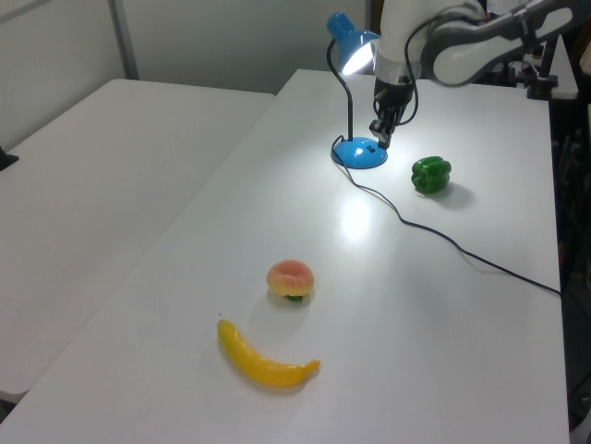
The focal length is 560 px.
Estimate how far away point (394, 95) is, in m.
1.048
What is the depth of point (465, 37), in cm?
85.7
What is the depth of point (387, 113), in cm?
107.9
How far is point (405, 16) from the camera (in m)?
0.926
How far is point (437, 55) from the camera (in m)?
0.878
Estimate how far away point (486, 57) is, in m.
0.868
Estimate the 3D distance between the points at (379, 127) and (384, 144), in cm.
8.7
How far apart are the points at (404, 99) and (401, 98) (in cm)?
0.7
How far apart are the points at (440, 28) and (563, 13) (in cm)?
17.7
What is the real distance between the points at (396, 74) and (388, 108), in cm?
8.2
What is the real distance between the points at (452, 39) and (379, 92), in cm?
22.0
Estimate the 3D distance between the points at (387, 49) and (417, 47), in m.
0.052
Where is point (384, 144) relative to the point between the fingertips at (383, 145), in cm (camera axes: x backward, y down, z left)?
2.2, 0.1, 0.2
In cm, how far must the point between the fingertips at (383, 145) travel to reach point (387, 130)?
5.7
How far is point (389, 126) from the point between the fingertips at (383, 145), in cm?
7.1
